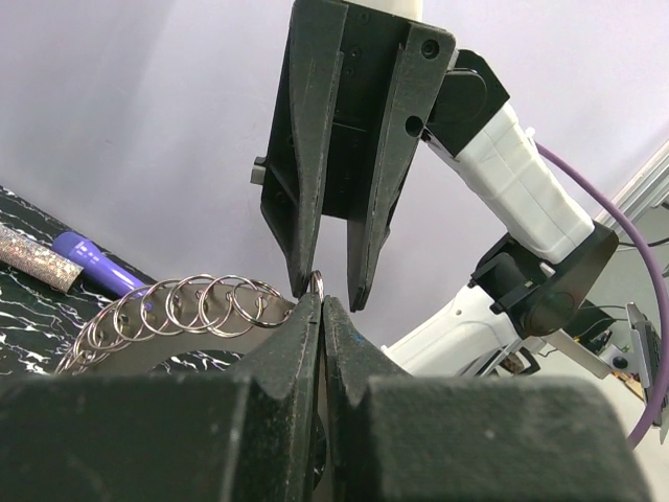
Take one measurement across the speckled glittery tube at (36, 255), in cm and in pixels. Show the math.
True size ≈ 3.9 cm
Edge pixels: (27, 273), (42, 246)
Size in pixels = √((42 − 27)² + (273 − 246)²) = 31 px
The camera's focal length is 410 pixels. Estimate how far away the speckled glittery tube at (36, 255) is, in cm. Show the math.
Depth = focal length × true size ÷ size in pixels = 410 × 3.9 ÷ 31 = 51.6 cm
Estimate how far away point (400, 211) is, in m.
0.68
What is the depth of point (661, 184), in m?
0.65
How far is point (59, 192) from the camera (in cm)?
67.8
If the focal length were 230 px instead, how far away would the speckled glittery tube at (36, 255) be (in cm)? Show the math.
Depth = focal length × true size ÷ size in pixels = 230 × 3.9 ÷ 31 = 28.9 cm
